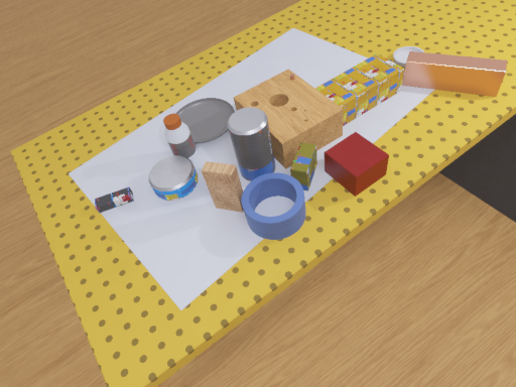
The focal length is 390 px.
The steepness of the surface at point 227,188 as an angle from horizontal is 90°.
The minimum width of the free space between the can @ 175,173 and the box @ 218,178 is 2.2 inches.
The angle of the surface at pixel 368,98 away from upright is 0°.
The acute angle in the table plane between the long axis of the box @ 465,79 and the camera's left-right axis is 23°.
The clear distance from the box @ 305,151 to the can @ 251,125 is 1.6 inches.
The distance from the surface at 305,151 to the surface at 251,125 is 4.3 inches.
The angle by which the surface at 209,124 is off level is 0°.
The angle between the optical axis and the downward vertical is 39°.
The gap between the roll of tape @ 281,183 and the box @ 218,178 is 0.3 inches.
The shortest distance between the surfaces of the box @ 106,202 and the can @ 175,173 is 1.6 inches.
